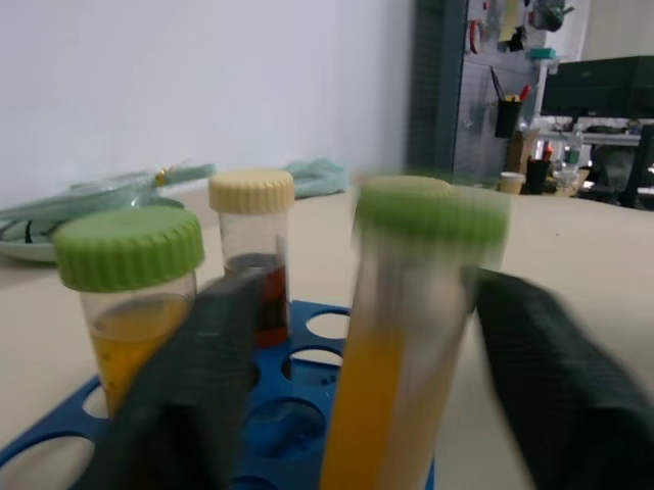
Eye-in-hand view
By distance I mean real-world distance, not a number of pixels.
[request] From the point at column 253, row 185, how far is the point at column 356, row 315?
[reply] Measured point to point, the point at column 253, row 185 and the point at column 356, row 315 are 7.7 cm apart.
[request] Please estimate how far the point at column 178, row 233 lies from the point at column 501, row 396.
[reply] The straight-line distance between the point at column 178, row 233 and the point at column 501, row 396 is 8.4 cm.
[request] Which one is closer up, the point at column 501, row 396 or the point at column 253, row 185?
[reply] Weighing the point at column 501, row 396 against the point at column 253, row 185 for camera distance, the nearer is the point at column 501, row 396.
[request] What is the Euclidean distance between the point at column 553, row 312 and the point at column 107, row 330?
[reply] distance from the point at column 553, row 312 to the point at column 107, row 330 is roughly 10.2 cm
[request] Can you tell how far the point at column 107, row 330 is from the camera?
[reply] The distance between the lens and the point at column 107, row 330 is 10.0 cm.
